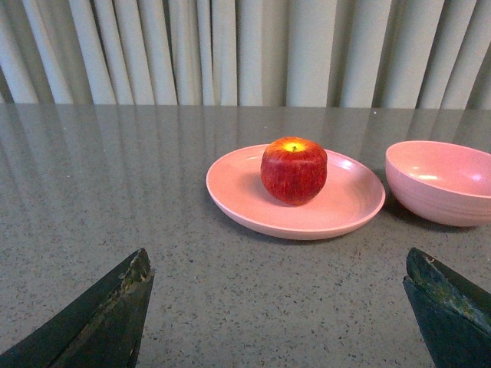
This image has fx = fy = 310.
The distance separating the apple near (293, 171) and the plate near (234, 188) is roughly 86 mm.
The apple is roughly 70 mm across.
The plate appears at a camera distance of 363 mm.
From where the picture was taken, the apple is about 304 mm away.
